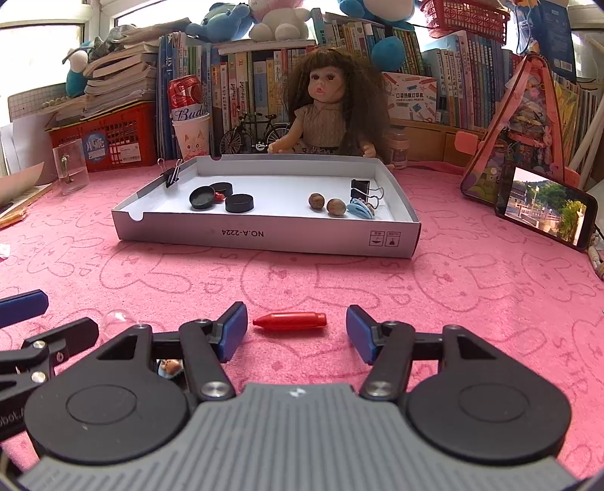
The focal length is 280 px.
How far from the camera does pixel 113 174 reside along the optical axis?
52.4 cm

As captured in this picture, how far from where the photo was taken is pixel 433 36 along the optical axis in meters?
0.49

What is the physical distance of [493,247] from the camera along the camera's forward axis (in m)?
0.25

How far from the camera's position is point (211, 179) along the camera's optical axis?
42.9 centimetres

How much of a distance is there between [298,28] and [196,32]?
0.23 metres

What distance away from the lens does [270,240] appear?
0.793 ft

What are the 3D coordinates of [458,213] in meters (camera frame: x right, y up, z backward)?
(0.211, 0.036, -0.329)

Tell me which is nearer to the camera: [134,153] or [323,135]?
[323,135]

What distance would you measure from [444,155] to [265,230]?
461mm

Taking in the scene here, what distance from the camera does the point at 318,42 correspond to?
482mm

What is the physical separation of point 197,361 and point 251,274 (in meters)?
0.15

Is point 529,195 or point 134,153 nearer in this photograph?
point 529,195

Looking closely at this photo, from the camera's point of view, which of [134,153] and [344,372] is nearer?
[344,372]

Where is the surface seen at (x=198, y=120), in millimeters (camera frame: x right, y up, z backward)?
(-192, 230, -480)

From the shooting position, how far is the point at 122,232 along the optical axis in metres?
0.26

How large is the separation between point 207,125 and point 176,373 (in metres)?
0.50

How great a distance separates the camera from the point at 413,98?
1.576 feet
